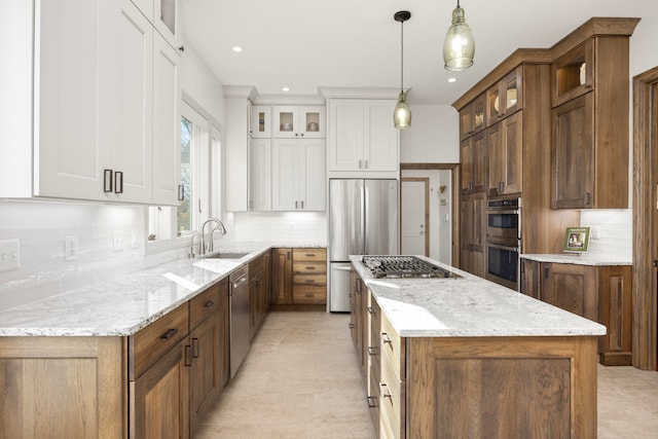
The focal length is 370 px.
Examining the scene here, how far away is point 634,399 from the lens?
2566 mm

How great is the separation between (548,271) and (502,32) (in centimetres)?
218

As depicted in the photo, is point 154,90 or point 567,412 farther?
point 154,90

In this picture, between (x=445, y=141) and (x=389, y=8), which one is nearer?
(x=389, y=8)

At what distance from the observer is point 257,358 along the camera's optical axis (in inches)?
129

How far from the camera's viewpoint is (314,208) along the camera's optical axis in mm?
5164

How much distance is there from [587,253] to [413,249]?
3407mm

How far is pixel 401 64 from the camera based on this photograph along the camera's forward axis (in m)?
3.87

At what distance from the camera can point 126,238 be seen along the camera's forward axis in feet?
7.86

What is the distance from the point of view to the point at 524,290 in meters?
3.67

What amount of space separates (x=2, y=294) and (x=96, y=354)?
54cm

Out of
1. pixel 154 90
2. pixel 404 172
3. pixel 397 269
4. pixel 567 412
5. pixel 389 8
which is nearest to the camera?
pixel 567 412

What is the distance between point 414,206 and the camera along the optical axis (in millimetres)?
6809

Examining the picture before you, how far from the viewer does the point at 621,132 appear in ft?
10.3

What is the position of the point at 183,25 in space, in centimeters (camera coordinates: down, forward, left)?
(-165, 318, 124)

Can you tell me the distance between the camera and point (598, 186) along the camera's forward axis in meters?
3.14

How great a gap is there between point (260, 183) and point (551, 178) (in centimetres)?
348

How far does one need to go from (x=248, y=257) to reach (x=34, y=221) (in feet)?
6.11

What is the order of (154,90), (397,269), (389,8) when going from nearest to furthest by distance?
1. (154,90)
2. (397,269)
3. (389,8)

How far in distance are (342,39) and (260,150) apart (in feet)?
7.09

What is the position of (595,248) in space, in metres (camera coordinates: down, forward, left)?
(0.27, 3.49, -2.50)

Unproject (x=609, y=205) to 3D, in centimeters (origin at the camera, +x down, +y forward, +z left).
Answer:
(-12, 314, -236)

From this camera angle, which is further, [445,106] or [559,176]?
[445,106]
